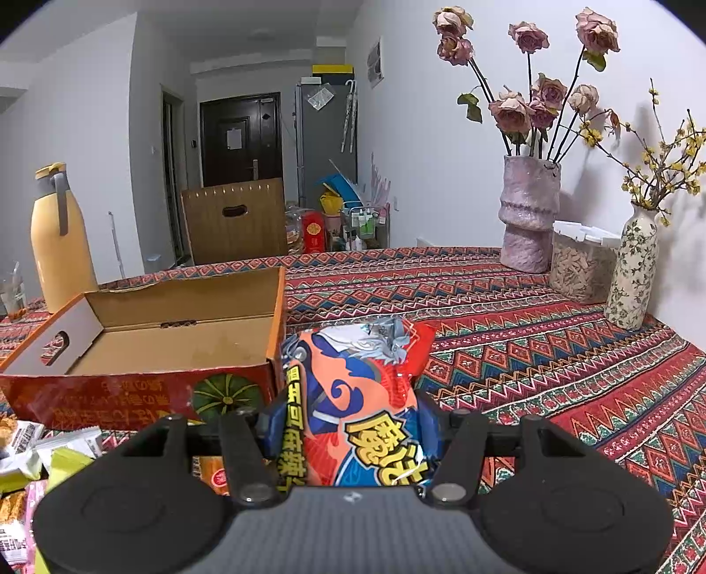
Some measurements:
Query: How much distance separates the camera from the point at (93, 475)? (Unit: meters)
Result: 0.047 meters.
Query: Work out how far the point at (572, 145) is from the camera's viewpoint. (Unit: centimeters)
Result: 52.6 centimeters.
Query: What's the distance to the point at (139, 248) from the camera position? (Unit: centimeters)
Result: 234.2 centimeters.
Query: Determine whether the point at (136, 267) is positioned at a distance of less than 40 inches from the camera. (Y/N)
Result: N.
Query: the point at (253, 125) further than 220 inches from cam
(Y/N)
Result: N.
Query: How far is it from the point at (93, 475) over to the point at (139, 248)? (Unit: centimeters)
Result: 298.2 centimeters.
